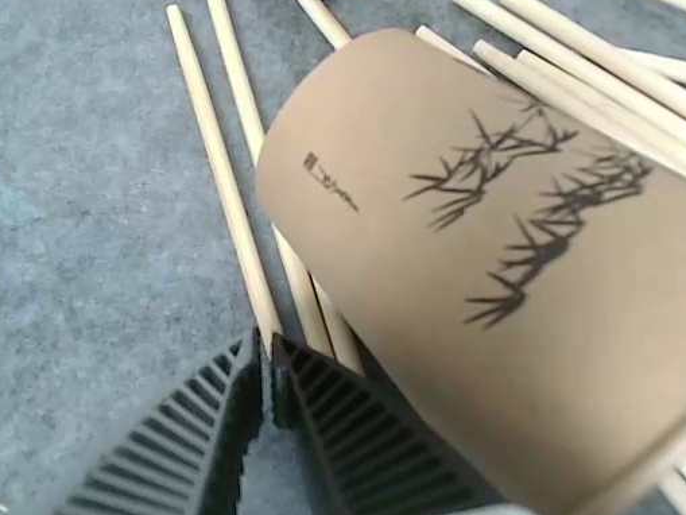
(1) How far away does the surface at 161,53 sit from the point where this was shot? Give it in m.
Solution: Approximately 0.184 metres.
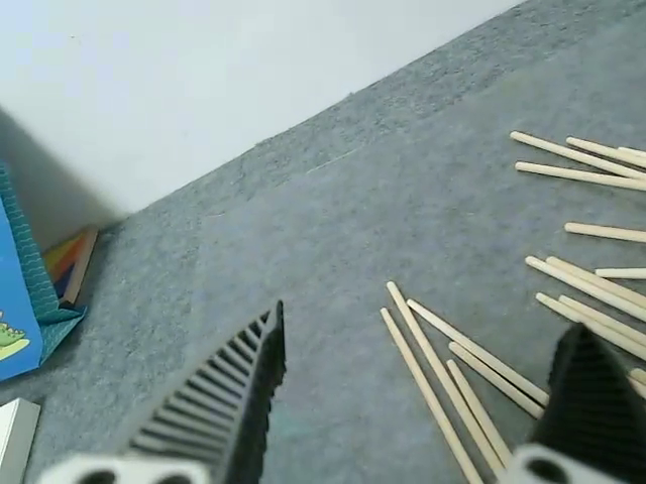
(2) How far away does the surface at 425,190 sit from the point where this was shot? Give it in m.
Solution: Approximately 0.349 metres.
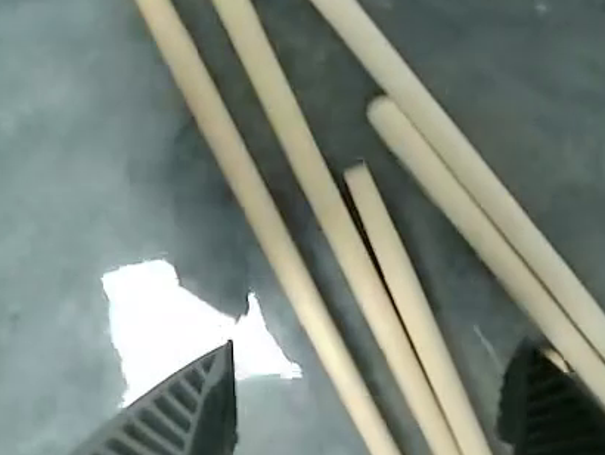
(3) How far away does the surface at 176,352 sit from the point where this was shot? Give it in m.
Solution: Approximately 0.139 metres.
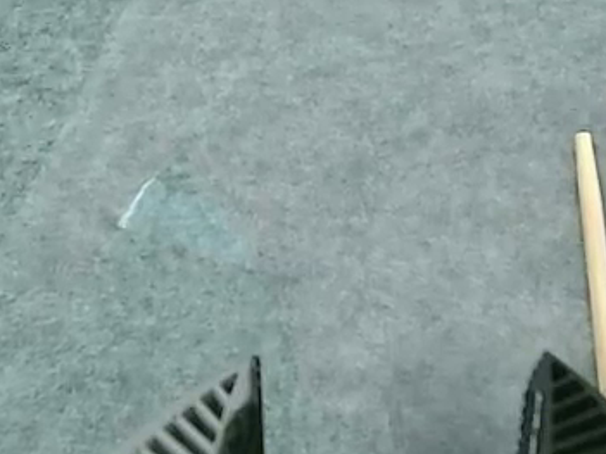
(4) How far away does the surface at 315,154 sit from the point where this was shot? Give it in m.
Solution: Approximately 0.238 metres.
